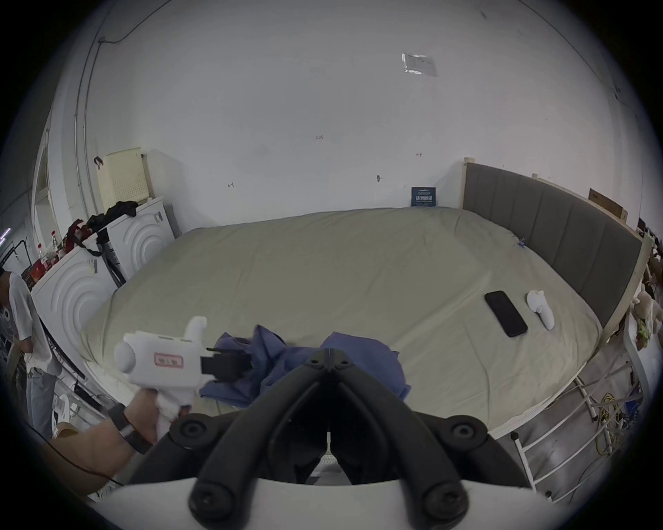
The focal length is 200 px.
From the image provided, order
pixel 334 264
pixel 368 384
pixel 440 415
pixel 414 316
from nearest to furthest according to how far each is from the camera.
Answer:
pixel 368 384 < pixel 440 415 < pixel 414 316 < pixel 334 264

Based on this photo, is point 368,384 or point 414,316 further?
point 414,316

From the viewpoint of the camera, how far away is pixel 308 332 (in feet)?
1.356

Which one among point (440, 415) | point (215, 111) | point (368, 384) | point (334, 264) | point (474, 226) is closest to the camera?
point (368, 384)

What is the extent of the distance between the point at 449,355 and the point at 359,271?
347 mm

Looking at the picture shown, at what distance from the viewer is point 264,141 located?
101.8cm

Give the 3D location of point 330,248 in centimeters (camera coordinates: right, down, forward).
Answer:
(-0.4, -6.5, 73.5)

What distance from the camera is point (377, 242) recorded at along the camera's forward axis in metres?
0.742

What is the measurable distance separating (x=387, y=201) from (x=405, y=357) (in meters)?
1.076

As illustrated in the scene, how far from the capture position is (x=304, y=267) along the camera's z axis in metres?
0.638

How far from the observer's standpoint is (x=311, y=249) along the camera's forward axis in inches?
29.33

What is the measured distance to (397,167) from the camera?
3.558ft

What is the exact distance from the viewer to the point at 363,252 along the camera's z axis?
688 millimetres

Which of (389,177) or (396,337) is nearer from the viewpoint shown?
(396,337)

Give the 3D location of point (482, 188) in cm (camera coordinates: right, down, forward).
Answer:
(84.1, -42.8, 82.6)

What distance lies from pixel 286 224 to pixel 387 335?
0.829 m

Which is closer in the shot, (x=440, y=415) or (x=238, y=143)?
(x=440, y=415)

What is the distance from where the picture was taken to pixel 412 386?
0.923 feet

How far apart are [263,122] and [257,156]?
225mm

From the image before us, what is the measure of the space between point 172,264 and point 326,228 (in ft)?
2.640

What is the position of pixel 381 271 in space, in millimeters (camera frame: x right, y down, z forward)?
(147, 19, 576)

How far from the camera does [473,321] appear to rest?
37.1 centimetres

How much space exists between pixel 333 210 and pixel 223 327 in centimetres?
100.2
